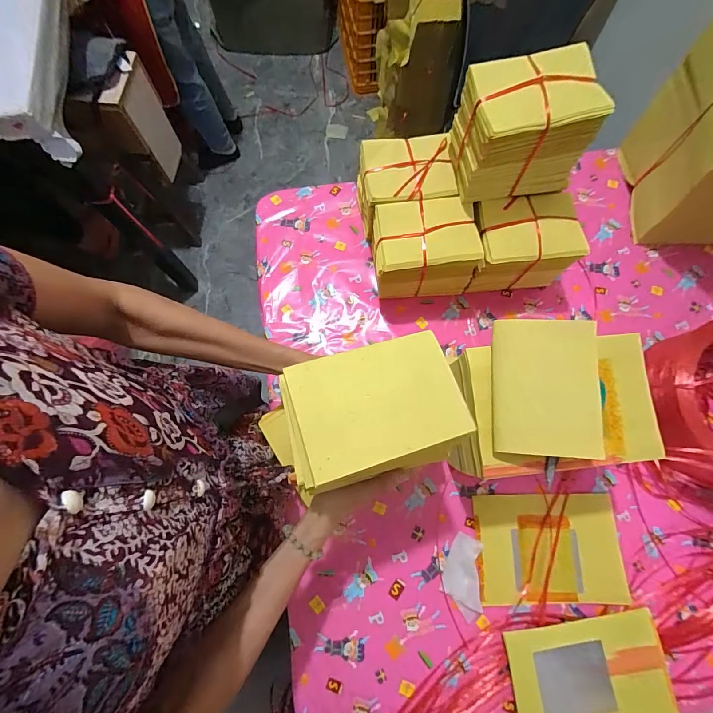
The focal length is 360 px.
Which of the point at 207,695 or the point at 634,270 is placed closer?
the point at 207,695

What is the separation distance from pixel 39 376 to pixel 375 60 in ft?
6.042

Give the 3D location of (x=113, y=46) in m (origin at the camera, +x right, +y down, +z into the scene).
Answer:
(-0.675, -0.862, 0.992)

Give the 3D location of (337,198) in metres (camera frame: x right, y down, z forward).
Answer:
(-0.040, -0.331, 0.745)

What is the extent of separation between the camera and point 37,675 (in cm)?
16.0

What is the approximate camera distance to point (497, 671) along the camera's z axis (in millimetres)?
527

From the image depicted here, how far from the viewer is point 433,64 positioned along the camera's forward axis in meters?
1.193

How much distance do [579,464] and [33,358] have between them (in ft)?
1.739

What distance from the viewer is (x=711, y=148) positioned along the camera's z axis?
0.550 meters

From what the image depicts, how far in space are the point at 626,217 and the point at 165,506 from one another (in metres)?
0.911

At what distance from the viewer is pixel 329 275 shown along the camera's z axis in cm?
70.2

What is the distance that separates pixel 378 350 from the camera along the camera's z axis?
0.367 meters

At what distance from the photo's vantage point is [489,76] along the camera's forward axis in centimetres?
46.9

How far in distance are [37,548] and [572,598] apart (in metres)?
0.690

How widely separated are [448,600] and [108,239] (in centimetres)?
138.7

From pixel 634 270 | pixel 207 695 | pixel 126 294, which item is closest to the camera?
pixel 207 695

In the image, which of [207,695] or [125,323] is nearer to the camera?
[207,695]

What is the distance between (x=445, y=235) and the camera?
56.9 centimetres

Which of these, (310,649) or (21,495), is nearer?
(21,495)

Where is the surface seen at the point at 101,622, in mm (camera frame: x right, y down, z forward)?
(-131, 137, 184)

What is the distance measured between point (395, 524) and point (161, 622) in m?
0.431

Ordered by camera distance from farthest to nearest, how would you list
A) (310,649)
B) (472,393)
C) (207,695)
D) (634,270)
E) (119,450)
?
(634,270), (310,649), (472,393), (207,695), (119,450)

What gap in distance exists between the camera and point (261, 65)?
6.071ft
